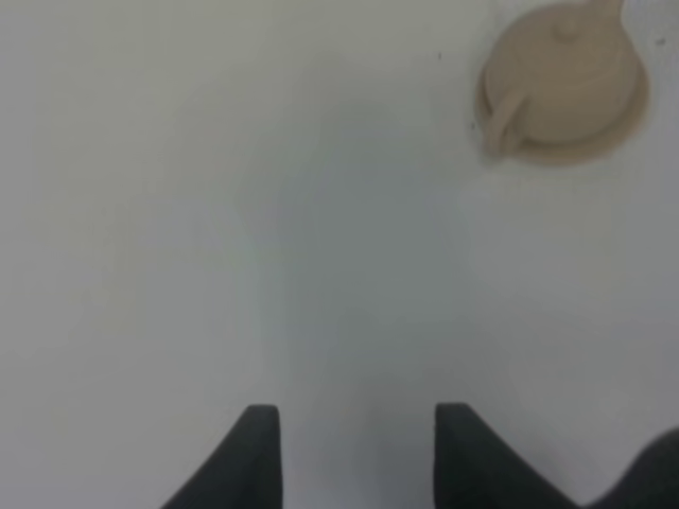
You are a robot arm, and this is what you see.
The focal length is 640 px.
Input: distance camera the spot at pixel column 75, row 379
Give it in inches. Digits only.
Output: 17.3
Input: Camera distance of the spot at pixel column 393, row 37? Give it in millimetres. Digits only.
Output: 467
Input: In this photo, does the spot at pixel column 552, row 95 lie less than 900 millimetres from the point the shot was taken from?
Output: yes
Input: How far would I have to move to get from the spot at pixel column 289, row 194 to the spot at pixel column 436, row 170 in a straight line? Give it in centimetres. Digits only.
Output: 10.2
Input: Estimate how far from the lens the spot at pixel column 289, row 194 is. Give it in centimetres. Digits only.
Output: 44.7
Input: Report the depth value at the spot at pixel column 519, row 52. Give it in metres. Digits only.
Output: 0.381
